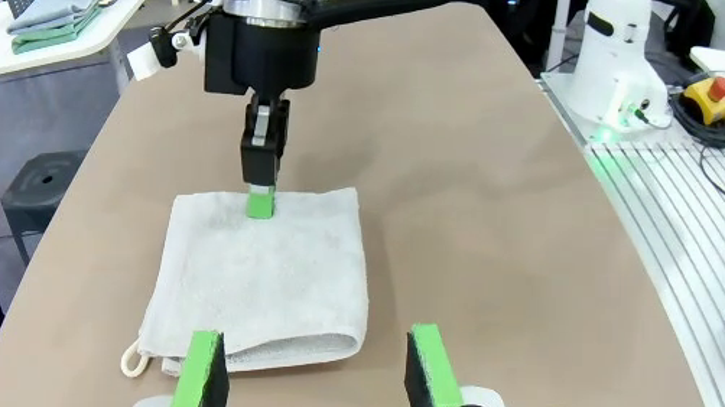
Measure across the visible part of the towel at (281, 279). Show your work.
Real size ~ 18.1 cm
Endpoints: (157, 285), (366, 275)
Size in pixels = sqrt((366 - 157)**2 + (285 - 275)**2) = 209 px
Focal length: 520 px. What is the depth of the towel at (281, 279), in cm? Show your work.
Distance from the camera = focal length * real size / size in pixels = 520 * 18.1 / 209 = 45.0 cm
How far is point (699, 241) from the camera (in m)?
0.610
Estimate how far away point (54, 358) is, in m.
0.392
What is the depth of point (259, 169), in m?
0.410
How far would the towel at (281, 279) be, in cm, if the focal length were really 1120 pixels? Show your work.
Distance from the camera = focal length * real size / size in pixels = 1120 * 18.1 / 209 = 97.0 cm
